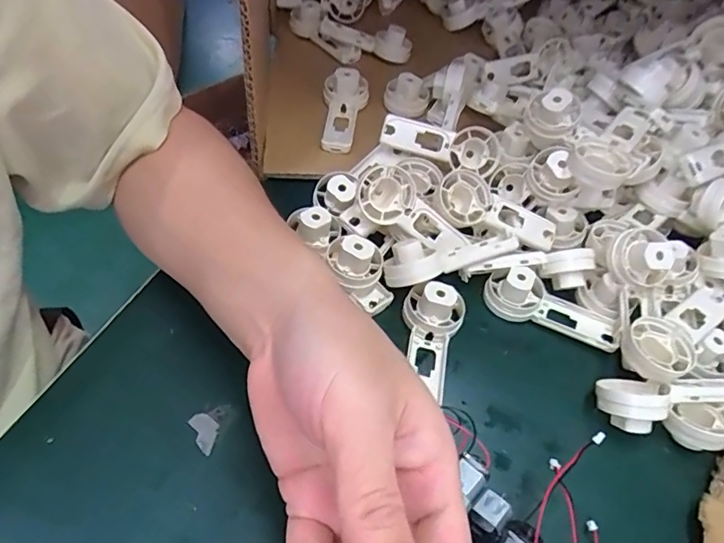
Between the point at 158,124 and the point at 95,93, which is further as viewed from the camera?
the point at 158,124

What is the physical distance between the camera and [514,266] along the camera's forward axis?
0.352 m

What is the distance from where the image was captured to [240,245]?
0.262 meters

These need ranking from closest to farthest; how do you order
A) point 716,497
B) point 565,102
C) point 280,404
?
1. point 280,404
2. point 716,497
3. point 565,102

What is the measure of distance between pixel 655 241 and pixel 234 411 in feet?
0.916

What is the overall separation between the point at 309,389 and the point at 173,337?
174mm

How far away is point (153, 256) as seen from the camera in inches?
12.28

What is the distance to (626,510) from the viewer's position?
0.286 m

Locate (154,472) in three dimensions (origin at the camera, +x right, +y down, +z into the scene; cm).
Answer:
(-10.8, 10.5, 26.7)

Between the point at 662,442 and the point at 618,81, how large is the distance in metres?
0.279

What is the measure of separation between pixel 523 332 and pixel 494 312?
2.4 cm

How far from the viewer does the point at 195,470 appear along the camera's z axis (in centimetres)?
26.9

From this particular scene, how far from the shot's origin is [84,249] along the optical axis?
53.8 cm

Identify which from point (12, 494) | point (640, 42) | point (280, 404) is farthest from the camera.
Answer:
point (640, 42)

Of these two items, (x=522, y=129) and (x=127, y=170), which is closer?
(x=127, y=170)

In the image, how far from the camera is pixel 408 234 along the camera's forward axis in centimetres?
35.4

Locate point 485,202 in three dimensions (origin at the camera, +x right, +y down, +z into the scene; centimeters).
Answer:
(8.8, -4.9, 36.4)

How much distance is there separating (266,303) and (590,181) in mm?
242

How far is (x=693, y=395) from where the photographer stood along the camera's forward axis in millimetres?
304

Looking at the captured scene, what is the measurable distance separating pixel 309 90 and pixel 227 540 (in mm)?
441

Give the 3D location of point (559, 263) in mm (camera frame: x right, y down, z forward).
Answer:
(134, -5, 346)

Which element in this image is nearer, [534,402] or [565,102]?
[534,402]

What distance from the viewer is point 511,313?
1.156 feet
